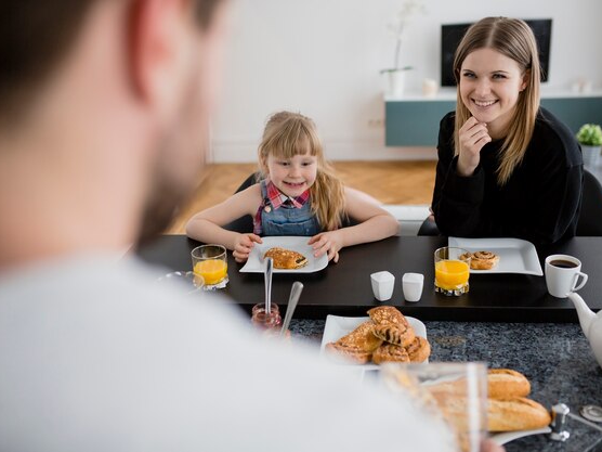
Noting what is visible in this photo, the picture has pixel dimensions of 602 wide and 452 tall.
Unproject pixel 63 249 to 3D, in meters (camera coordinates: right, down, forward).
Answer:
(-0.11, 0.01, 0.29)

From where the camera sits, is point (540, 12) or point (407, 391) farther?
point (540, 12)

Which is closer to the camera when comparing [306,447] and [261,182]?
[306,447]

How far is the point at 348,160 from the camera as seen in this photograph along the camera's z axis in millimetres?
5919

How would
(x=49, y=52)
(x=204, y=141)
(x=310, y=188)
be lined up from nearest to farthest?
(x=49, y=52), (x=204, y=141), (x=310, y=188)

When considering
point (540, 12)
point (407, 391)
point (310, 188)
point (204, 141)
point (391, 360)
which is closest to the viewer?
point (204, 141)

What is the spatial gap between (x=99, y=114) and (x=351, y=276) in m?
1.38

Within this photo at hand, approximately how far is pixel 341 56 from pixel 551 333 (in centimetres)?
459

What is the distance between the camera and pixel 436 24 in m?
5.36

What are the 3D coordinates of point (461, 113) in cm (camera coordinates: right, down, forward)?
(54, -38, 209)

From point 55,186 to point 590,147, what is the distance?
4.18m

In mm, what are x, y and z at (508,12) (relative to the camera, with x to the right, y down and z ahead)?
(1768, -1818, 5262)

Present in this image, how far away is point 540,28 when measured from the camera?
5149mm

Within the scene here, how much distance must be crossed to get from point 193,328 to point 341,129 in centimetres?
563

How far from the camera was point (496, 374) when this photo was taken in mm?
1115

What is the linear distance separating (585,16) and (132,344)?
5.76 m

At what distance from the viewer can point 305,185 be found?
2.14 meters

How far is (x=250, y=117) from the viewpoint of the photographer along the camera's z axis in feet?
19.5

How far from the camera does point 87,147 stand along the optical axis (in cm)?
29

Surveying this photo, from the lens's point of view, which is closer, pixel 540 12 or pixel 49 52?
pixel 49 52

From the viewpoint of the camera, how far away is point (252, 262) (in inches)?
68.9

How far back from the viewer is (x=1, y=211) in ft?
0.90

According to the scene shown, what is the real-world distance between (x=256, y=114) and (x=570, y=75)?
2826 millimetres
